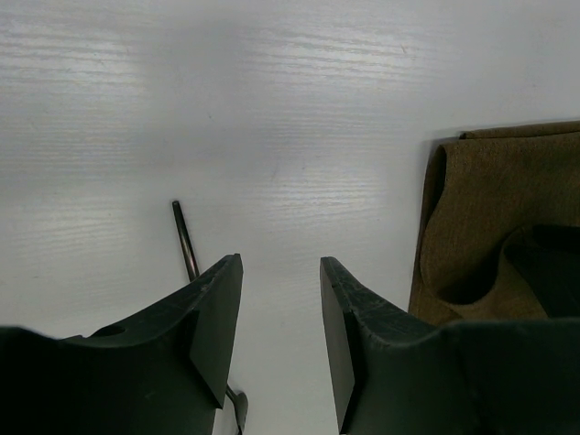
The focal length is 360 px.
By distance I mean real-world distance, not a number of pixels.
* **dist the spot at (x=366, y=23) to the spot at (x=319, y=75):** 1.5 inches
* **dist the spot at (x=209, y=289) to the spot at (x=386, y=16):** 7.2 inches
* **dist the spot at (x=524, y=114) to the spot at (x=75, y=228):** 11.9 inches
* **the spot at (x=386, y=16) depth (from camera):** 8.0 inches
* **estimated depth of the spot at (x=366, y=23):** 7.9 inches
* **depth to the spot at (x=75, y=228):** 7.8 inches
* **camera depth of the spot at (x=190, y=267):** 8.7 inches
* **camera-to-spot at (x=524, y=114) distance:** 10.0 inches
